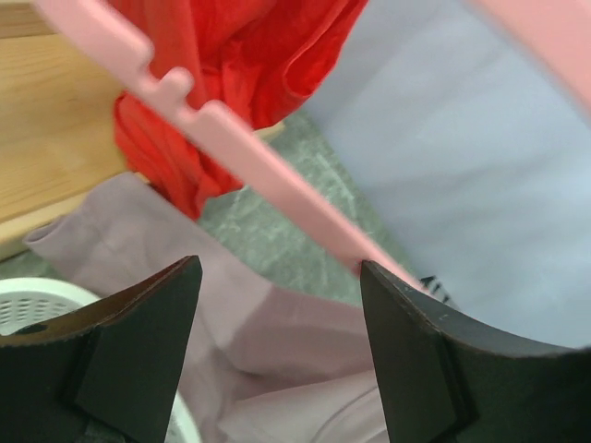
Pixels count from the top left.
Q1. how far away is the spot at pixel 562,286 from the camera in this shot
Give it in centimetres.
A1. 55.1 centimetres

Q2. How far does the camera sit from the spot at pixel 436,396? Give it in centimetres.
A2. 7.0 centimetres

Q3. Can you tell how far the spot at pixel 163,319 is from the camera? Give it in centimetres.
A3. 10.9 centimetres

Q4. For this image, determine the depth of the spot at pixel 223,255. Give it in centimetres.
A4. 42.0 centimetres

Q5. what's the real distance the spot at pixel 207,364 to the spot at pixel 548,284
Give it in centimetres.
A5. 52.6 centimetres

